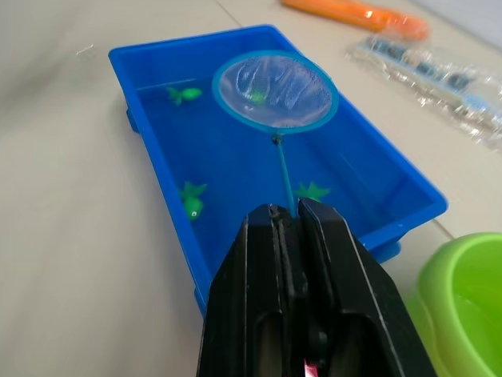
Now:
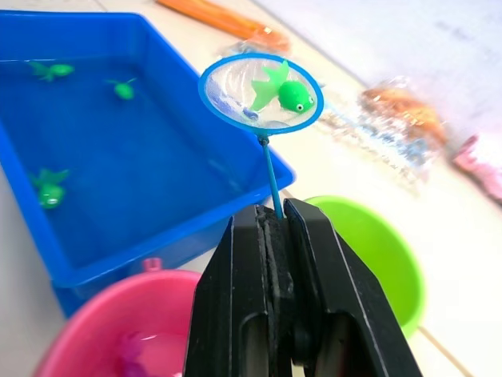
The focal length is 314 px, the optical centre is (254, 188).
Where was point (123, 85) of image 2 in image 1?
hidden
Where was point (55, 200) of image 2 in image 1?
[196, 213]
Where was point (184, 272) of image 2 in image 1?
hidden
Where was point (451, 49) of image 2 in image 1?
out of view
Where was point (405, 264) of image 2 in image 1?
out of view
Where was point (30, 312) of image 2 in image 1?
[177, 316]
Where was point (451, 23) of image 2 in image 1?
out of view
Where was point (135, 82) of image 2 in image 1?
hidden
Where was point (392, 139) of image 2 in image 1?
out of view
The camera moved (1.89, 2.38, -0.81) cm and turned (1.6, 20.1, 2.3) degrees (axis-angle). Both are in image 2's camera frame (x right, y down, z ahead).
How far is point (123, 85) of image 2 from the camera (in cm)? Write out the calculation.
In image 1: hidden, so can't triangulate
Depth by eye ≈ 35.4 cm
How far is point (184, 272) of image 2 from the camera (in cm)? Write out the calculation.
In image 1: hidden, so can't triangulate
Depth by eye ≈ 17.9 cm
